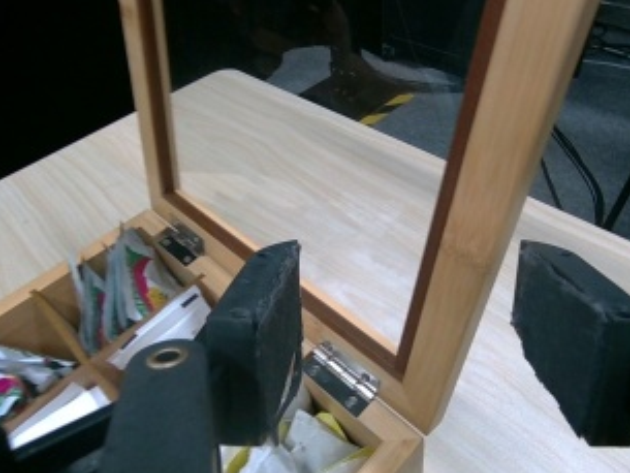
Give me the width of the hinge @ (337, 372), please.
1.8 cm
Figure out the length of the hinge @ (337, 372).
3.8 cm
In this picture, how far from the camera is the lid @ (277, 166)?
20.7 cm
Looking at this photo, what's the depth of the hinge @ (337, 372)?
20.9 cm
